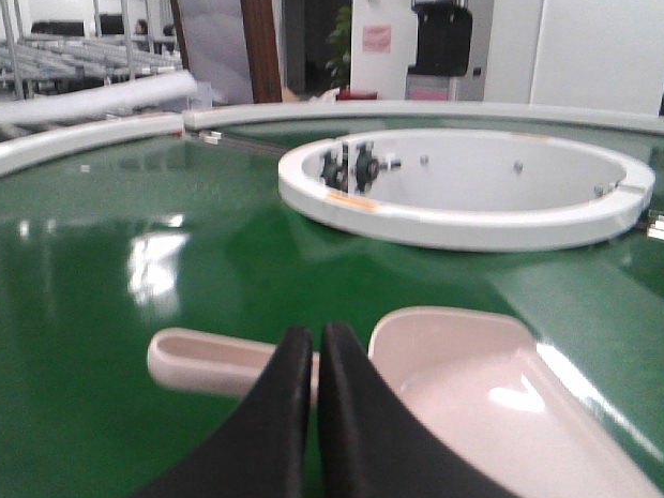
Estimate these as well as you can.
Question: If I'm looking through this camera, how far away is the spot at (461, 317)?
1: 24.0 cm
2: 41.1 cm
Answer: 2

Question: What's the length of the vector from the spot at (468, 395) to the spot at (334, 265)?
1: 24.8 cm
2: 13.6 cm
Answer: 1

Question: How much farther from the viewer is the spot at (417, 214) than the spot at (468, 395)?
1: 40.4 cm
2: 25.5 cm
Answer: 2

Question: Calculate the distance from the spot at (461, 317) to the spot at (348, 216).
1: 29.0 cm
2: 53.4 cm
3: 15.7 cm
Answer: 1

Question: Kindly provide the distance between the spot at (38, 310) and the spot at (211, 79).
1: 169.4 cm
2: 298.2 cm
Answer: 1

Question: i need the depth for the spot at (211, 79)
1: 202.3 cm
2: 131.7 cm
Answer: 1

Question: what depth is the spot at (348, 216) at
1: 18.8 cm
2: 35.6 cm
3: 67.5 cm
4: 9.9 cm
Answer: 3

